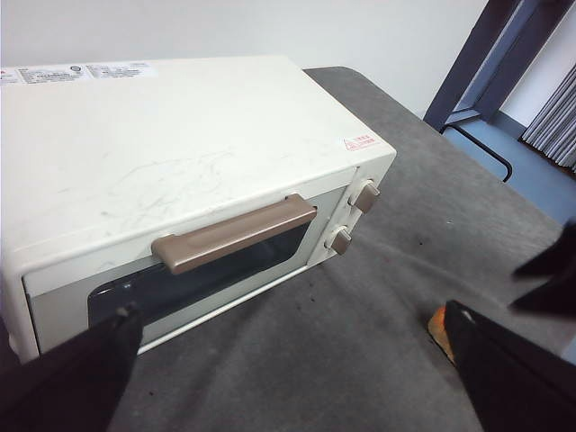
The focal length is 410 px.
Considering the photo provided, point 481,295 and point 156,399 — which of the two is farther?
point 481,295

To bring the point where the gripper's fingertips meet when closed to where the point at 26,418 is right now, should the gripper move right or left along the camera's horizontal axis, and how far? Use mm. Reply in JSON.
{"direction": "left", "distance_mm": 50}

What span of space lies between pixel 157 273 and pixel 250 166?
111 mm

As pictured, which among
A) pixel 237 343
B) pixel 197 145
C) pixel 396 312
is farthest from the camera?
pixel 396 312

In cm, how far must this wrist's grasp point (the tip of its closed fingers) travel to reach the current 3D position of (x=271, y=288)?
40.3

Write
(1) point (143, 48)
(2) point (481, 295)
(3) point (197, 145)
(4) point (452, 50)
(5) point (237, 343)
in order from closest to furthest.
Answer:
(3) point (197, 145) → (5) point (237, 343) → (2) point (481, 295) → (1) point (143, 48) → (4) point (452, 50)

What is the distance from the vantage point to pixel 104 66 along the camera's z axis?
38.0 cm

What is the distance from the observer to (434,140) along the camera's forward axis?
987 millimetres

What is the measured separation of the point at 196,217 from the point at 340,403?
0.908ft

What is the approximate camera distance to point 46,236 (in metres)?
0.236

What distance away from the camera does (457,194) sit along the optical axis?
2.733ft

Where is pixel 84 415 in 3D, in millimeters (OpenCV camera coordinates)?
(-47, 45, 92)

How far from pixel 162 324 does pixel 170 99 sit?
20.7cm

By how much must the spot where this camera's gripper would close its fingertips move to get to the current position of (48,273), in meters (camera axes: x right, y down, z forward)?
(-0.141, 0.003, 0.110)

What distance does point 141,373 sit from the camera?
39.9 centimetres

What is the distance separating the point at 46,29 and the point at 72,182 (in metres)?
0.461

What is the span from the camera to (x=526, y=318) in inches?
24.70

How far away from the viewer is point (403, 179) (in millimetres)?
815

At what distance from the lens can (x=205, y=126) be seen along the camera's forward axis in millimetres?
360

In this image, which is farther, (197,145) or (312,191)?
(312,191)

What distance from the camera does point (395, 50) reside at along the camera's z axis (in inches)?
50.58

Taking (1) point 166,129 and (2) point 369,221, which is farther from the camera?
(2) point 369,221

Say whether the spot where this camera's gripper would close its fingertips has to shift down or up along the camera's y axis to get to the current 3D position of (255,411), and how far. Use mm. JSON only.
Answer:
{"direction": "down", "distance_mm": 163}

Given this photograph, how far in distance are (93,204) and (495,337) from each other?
0.803 feet

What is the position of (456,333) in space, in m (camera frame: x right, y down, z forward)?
(0.043, 0.031, 0.108)

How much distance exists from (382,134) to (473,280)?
16.05 inches

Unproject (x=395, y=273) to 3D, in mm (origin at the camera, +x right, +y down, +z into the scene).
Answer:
(151, 85, 612)
